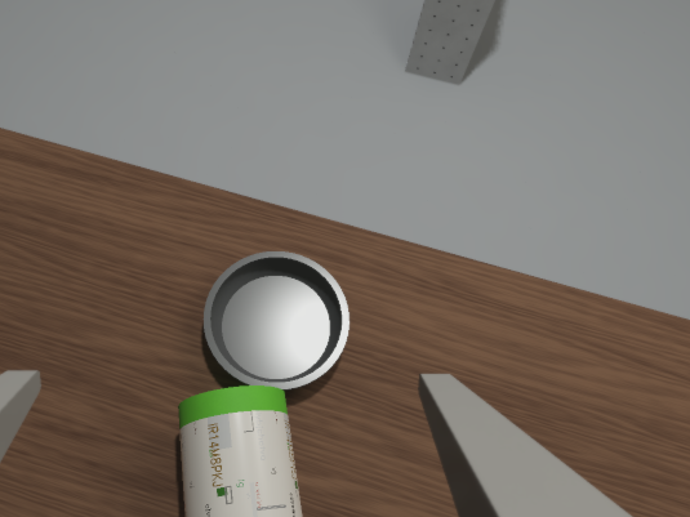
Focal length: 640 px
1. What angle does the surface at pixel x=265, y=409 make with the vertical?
55°
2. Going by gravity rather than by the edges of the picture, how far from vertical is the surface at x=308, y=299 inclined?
90°
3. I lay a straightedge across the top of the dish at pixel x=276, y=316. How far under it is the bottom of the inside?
2 centimetres
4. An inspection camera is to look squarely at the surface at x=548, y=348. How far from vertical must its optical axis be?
0°
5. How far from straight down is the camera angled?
26°
